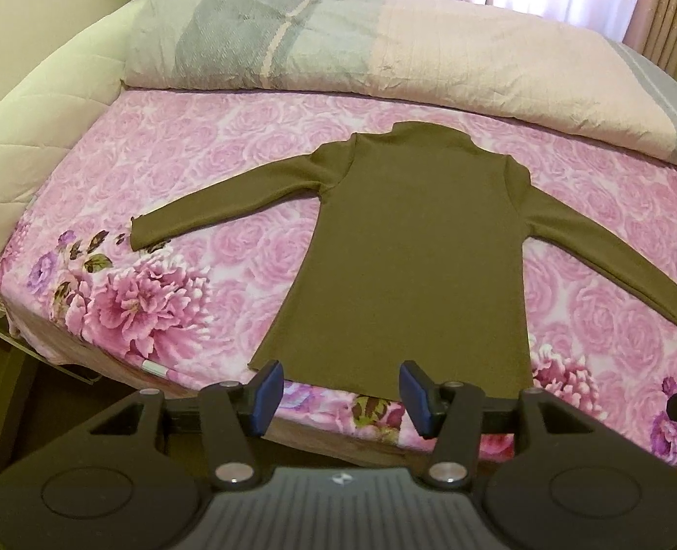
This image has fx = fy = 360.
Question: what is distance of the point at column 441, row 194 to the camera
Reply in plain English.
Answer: That's 626 mm.

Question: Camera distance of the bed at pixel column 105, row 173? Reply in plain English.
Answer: Estimated at 752 mm.

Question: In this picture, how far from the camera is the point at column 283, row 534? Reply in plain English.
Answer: I'd say 45 mm.

